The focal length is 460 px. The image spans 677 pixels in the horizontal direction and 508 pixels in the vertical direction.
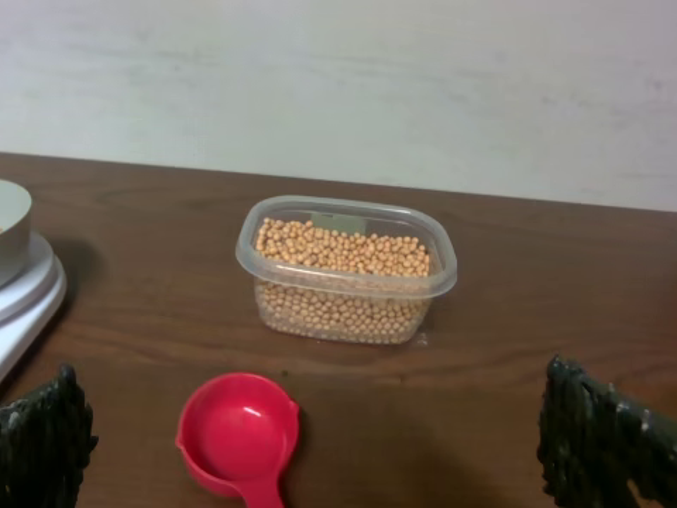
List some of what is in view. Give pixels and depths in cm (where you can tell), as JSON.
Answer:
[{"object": "pale wall", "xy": [425, 85], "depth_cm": 56.6}, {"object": "clear plastic tub", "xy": [344, 271]}, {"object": "red scoop", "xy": [236, 433], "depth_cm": 25.9}]

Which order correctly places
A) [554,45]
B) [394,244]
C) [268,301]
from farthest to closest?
[554,45] > [394,244] > [268,301]

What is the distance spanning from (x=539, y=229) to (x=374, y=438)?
1.258 ft

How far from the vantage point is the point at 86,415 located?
0.094 m

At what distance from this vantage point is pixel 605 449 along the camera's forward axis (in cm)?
7.3

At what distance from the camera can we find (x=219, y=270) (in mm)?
412

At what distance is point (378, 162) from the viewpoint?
612 millimetres

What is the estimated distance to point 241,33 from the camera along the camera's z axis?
51.9 cm

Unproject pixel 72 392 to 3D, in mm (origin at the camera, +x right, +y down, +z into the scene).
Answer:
(-54, 28, 89)

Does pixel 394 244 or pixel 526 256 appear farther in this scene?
pixel 526 256

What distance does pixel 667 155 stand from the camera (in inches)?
24.89

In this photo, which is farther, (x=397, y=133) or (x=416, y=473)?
(x=397, y=133)

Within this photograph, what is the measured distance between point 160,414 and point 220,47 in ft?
1.386

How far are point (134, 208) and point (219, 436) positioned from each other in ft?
1.071

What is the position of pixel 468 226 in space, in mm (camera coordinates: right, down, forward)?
(153, -32, 552)

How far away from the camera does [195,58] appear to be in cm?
52.9

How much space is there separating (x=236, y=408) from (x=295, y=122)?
403 mm

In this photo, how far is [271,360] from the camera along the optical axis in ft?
1.072
